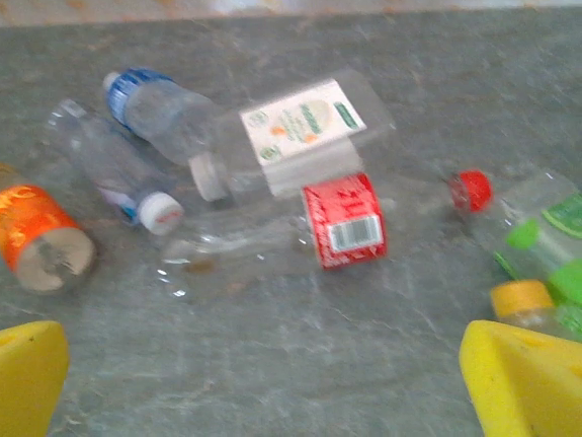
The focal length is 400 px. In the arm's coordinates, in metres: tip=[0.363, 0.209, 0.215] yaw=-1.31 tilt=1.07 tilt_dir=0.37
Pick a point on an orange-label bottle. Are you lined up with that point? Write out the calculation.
Orange-label bottle: at (30, 229)
Spot straight below the gripper: (325, 417)
Error right in the image: about -0.204 m
Error up in the image: about 0.122 m
Image right, in the arm's axes = (cos(yaw), sin(yaw)) = (cos(-1.31), sin(-1.31)) = (0.258, -0.966)
Image up, in the arm's axes = (-sin(yaw), cos(yaw)) = (0.966, 0.258)
Move = error right * image right + error up * image up = -0.204 * (0.258, -0.966) + 0.122 * (0.966, 0.258) = (0.065, 0.229) m
New position = tip + move = (0.363, 0.209) + (0.065, 0.229) = (0.428, 0.438) m
Length of the move = sqrt(0.065^2 + 0.229^2) = 0.238 m
Lined up (within 0.02 m)? 0.238 >= 0.02, so no
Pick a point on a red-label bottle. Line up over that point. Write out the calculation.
Red-label bottle: at (339, 222)
Spot straight below the gripper: (325, 417)
Error right in the image: about 0.024 m
Error up in the image: about 0.105 m
Image right, in the arm's axes = (cos(yaw), sin(yaw)) = (cos(-1.31), sin(-1.31)) = (0.258, -0.966)
Image up, in the arm's axes = (-sin(yaw), cos(yaw)) = (0.966, 0.258)
Move = error right * image right + error up * image up = 0.024 * (0.258, -0.966) + 0.105 * (0.966, 0.258) = (0.108, 0.004) m
New position = tip + move = (0.363, 0.209) + (0.108, 0.004) = (0.471, 0.213) m
Length of the move = sqrt(0.108^2 + 0.004^2) = 0.108 m
Lined up before moving (within 0.02 m)? 0.108 >= 0.02, so no
